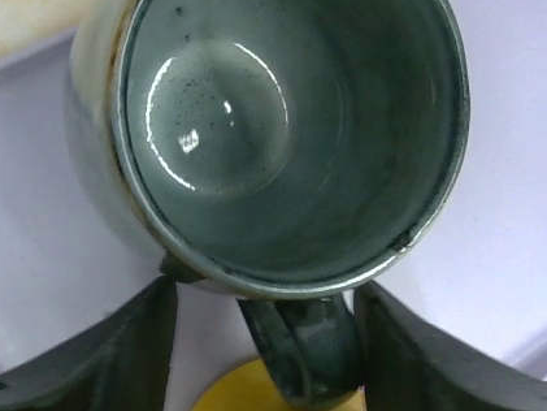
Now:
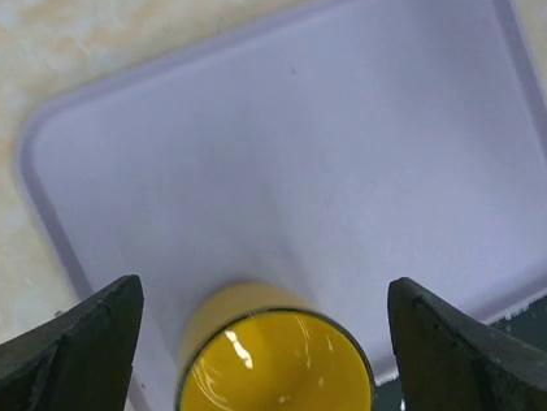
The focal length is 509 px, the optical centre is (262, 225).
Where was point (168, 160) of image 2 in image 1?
hidden
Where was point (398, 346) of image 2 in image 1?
on the gripper
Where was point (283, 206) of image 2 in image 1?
hidden
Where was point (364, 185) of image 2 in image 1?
hidden
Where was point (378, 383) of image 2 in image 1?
out of view
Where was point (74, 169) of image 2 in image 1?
out of view
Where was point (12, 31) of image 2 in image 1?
out of view
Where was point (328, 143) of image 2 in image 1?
hidden
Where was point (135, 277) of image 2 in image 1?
on the gripper
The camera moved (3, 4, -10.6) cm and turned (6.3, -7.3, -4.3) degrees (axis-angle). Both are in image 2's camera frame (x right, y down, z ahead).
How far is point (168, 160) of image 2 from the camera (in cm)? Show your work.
Match in image 1: hidden, so can't triangulate
Depth by eye ≈ 28.6 cm
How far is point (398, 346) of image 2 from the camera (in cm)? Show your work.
Match in image 1: it moves with the camera, so can't triangulate
Depth by eye ≈ 13.7 cm
